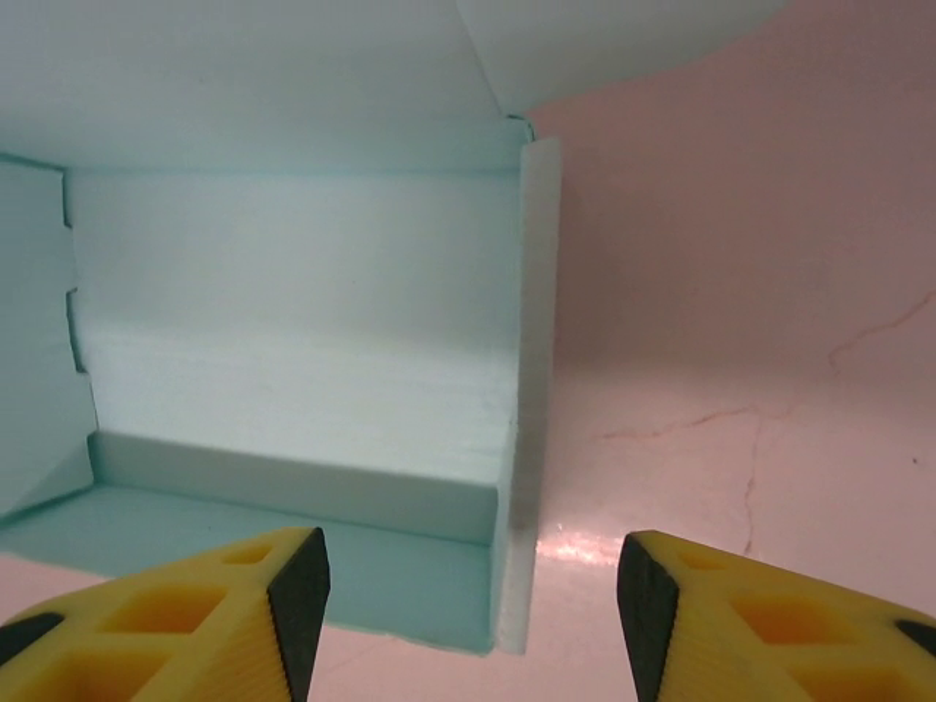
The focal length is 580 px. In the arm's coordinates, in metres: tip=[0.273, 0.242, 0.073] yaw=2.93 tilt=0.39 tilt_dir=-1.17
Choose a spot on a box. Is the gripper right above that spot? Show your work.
Box: pixel (281, 208)
Spot straight below the gripper: (523, 449)
Offset right in the picture ≈ -0.067 m
Offset up in the picture ≈ 0.062 m
Picture right, in the arm's axes = (cos(yaw), sin(yaw)) = (cos(2.93), sin(2.93)) = (-0.978, 0.210)
Picture up, in the arm's axes = (-sin(yaw), cos(yaw)) = (-0.210, -0.978)
Move = offset right · picture right + offset up · picture up = -0.067 · (-0.978, 0.210) + 0.062 · (-0.210, -0.978) = (0.053, -0.075) m
Target = tip + move = (0.273, 0.242) + (0.053, -0.075) = (0.326, 0.167) m
Length of the move = √(0.053² + (-0.075)²) = 0.092 m
Lined up (within 0.02 m)? 0.092 ≥ 0.02, so no
